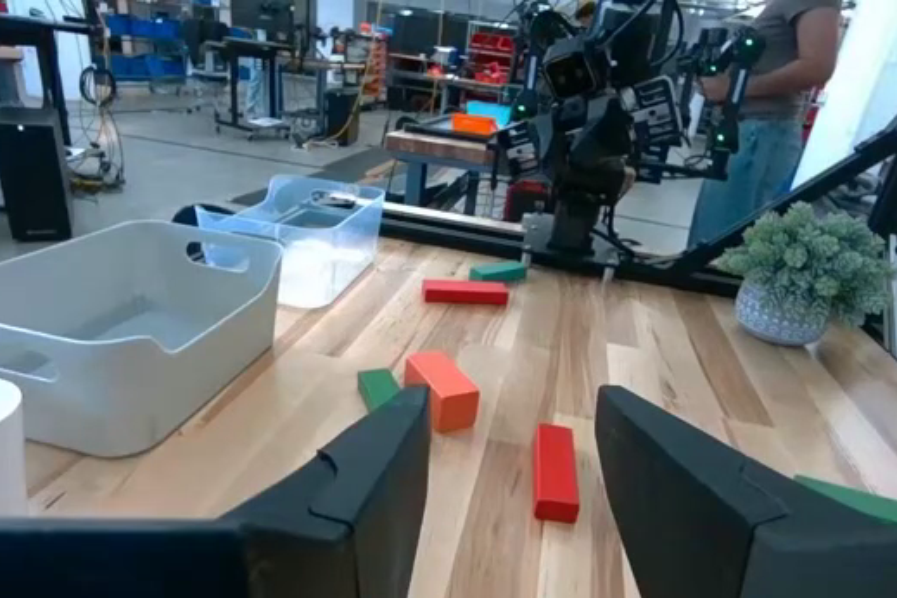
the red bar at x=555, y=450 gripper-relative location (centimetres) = right 4.2 / down 14.7 / forward 21.0
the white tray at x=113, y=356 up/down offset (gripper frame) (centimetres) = down 6.2
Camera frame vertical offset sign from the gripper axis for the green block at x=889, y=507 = down
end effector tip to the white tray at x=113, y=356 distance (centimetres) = 26.3
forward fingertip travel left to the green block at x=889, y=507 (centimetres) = 18.8
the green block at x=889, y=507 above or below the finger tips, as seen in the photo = below
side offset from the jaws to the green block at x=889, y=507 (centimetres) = right 24.9
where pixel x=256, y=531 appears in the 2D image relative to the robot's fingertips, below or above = below
